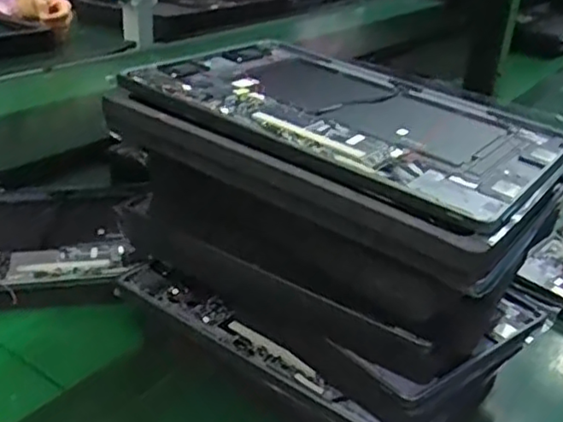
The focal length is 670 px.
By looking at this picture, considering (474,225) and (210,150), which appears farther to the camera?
(210,150)

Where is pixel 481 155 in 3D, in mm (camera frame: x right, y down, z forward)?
(122, -34, 401)

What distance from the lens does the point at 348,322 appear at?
42.7 centimetres

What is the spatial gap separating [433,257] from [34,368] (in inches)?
12.98

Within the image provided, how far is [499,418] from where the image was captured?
1.648ft

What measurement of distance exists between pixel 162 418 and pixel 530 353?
308mm

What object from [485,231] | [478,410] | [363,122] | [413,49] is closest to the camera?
[485,231]

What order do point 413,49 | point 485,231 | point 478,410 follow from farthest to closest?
point 413,49, point 478,410, point 485,231

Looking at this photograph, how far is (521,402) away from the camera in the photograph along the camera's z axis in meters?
0.509

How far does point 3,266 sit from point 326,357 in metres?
0.293

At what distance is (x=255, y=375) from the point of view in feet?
1.477

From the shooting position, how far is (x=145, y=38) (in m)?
1.206

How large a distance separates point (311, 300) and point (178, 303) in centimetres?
11.8

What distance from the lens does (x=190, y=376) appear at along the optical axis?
18.31 inches

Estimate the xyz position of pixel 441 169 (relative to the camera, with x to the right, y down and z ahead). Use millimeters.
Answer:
(91, -23, 374)

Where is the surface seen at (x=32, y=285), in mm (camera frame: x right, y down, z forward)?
(-203, 61, 549)

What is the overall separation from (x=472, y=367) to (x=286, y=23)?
1.295 m

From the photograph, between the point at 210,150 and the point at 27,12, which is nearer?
the point at 210,150

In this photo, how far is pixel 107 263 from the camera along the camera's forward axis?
584 millimetres

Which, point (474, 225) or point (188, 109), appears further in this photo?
point (188, 109)

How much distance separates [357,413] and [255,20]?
134.8cm

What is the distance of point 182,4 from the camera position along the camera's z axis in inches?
56.75

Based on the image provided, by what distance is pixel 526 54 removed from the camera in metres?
0.974
